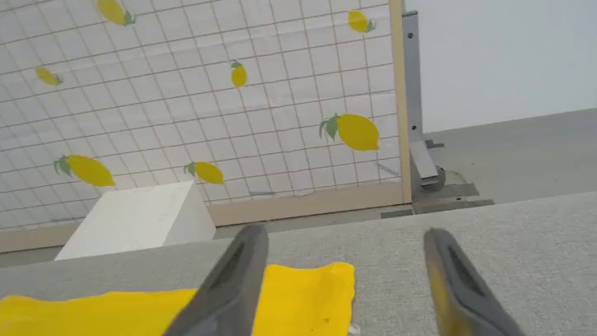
**What's the depth to the lemon-print grid partition near 132,69? Tell me briefly.**
Roughly 80.1 centimetres from the viewpoint.

**Roughly how much farther back than the point at 271,42 is the point at 25,256? Tell me briefly.**
The point at 25,256 is 32.4 centimetres farther back.

**At what distance from the camera does the point at 516,207 appear? Tell me briefly.**
34.2 centimetres or so.

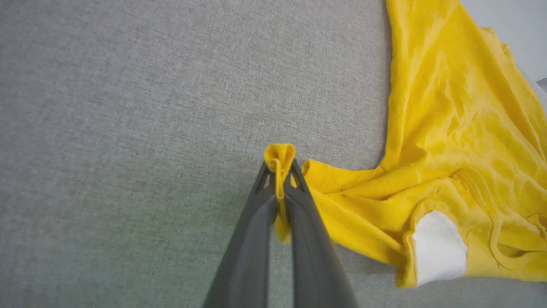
**What's the depth to the point at 76,31? Tell me briefly.**
Roughly 11.5 centimetres from the viewpoint.

**At what distance from the camera does the yellow cloth near 448,141 appear? Tell me briefly.**
17.9 centimetres or so.

